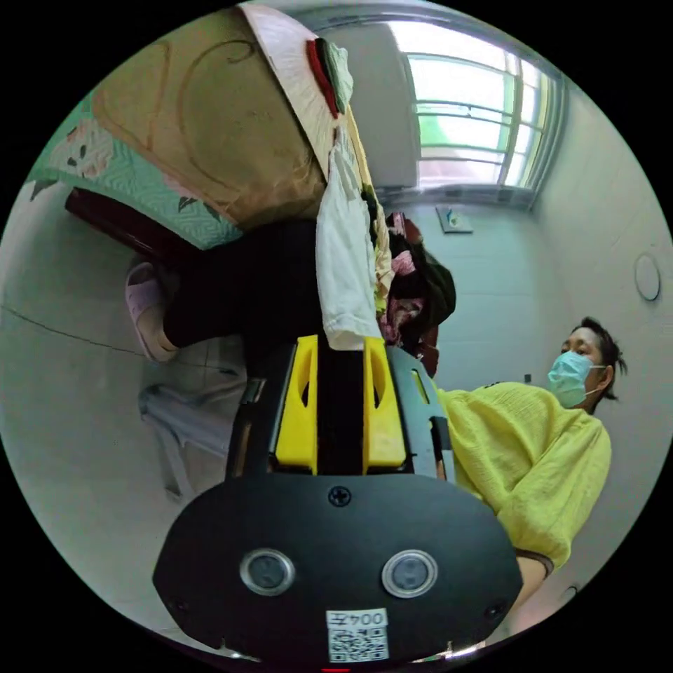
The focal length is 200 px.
Guess how far the surface at column 455, row 359 is from the lens. A rough figure will do.
1.95 m
How far is the surface at column 455, row 359 away from the surface at column 271, row 172? A rough figure will do.
2.27 m
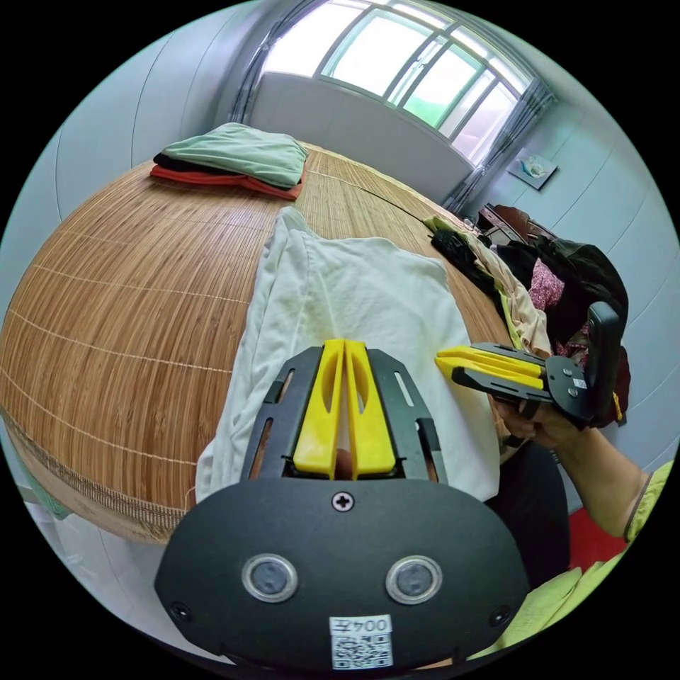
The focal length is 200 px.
Guess how far the surface at column 318, row 436 is from the lens. A rough figure will do.
0.07 m
How far is the surface at column 409, row 171 away from the surface at column 356, row 307? A rough figure will do.
2.24 m
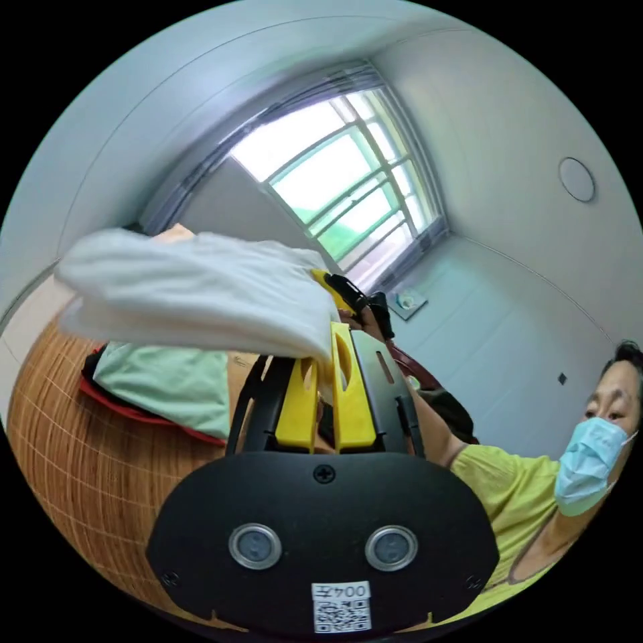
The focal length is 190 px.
Guess how far the surface at column 352, row 429 is from the lens. A rough figure will do.
0.06 m
How far is the surface at column 353, row 187 away from the surface at column 191, row 394? A rough figure will do.
2.27 m
